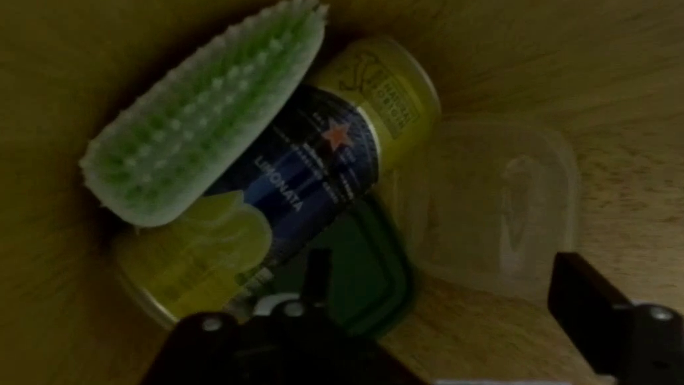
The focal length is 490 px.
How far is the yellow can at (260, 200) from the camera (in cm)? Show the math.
Actual span ≈ 14.5 cm
Edges: (139, 301), (421, 68)
Span in the image = √((421 − 139)² + (301 − 68)²) = 366 px
Distance from the camera = focal length × actual span ÷ span in the image = 490 × 14.5 ÷ 366 = 19.4 cm
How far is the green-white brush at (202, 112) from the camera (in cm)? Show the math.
Actual span ≈ 10.3 cm
Edges: (106, 206), (317, 2)
Span in the image = √((317 − 106)² + (206 − 2)²) = 293 px
Distance from the camera = focal length × actual span ÷ span in the image = 490 × 10.3 ÷ 293 = 17.2 cm
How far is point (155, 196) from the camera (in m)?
0.167
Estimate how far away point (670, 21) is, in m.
0.169
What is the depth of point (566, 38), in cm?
19.1
